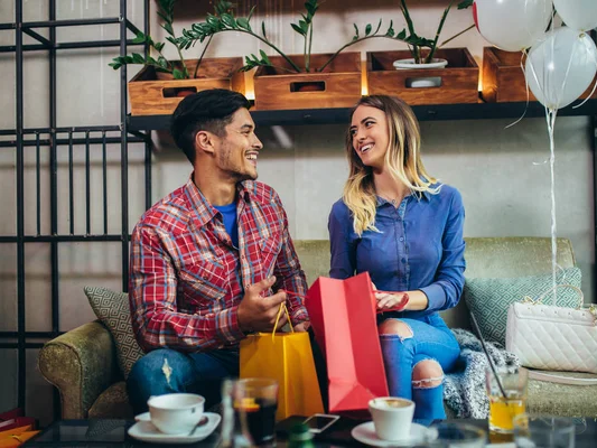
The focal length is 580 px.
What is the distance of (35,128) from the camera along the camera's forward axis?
287 centimetres

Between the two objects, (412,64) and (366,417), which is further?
(412,64)

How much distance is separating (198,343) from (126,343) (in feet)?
1.72

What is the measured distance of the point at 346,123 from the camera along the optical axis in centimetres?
272

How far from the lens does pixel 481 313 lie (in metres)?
2.25

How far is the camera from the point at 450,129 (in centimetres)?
275

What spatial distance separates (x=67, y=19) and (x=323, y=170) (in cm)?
145

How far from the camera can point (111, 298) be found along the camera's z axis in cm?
217

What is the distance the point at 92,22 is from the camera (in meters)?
2.59

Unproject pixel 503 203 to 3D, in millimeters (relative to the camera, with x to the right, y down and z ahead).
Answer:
(953, -96, 2717)

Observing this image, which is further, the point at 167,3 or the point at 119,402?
the point at 167,3

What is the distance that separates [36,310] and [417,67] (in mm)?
2161

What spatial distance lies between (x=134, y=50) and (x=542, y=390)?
7.53 ft

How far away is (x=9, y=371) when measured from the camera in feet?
9.57

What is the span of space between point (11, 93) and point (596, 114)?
2.74 m

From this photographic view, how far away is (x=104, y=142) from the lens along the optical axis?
2743mm

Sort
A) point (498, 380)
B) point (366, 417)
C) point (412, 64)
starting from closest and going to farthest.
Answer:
point (498, 380)
point (366, 417)
point (412, 64)

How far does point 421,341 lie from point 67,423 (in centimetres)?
93

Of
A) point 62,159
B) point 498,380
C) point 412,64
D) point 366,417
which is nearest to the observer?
point 498,380

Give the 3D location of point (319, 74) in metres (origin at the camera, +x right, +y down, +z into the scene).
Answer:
(0.09, -0.63, 2.43)

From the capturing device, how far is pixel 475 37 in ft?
8.94

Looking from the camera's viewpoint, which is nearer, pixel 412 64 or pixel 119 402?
pixel 119 402

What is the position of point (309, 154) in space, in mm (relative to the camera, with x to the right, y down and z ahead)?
(54, -337, 2800)
